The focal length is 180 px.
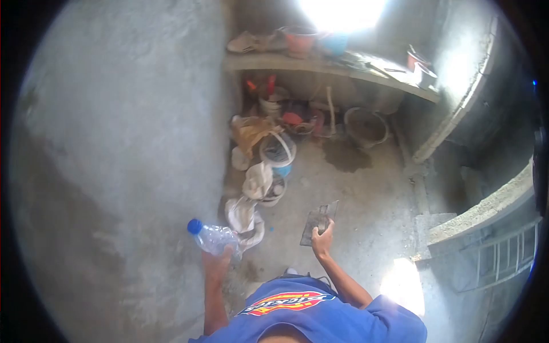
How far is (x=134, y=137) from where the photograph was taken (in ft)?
1.583

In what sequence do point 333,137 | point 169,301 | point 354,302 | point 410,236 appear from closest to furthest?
point 354,302 < point 169,301 < point 410,236 < point 333,137

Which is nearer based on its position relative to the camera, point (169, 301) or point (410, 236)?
point (169, 301)

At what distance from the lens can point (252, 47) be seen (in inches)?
44.98

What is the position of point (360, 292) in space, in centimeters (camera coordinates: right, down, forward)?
(22.3, 32.4, 34.9)

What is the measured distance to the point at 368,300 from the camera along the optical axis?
32.5 cm

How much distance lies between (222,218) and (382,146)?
6.136 ft

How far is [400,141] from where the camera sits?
171.7cm

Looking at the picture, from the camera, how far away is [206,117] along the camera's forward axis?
108.6cm

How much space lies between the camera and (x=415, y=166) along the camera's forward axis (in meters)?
1.635

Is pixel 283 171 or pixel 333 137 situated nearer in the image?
pixel 283 171

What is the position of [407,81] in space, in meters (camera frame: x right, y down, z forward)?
(1.106, -0.767, 1.049)

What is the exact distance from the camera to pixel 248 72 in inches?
65.34

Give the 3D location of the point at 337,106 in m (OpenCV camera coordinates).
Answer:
(0.706, -0.766, 1.901)

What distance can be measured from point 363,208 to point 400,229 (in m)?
0.485

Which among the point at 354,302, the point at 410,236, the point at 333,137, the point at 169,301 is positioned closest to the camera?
the point at 354,302

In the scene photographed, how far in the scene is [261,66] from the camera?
3.742ft

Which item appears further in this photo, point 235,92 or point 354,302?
point 235,92

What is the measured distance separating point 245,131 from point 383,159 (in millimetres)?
1503

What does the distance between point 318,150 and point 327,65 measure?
0.959 m

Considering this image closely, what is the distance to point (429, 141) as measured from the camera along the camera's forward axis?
4.777 ft

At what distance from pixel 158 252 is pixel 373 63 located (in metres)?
1.897

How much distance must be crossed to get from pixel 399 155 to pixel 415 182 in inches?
14.98
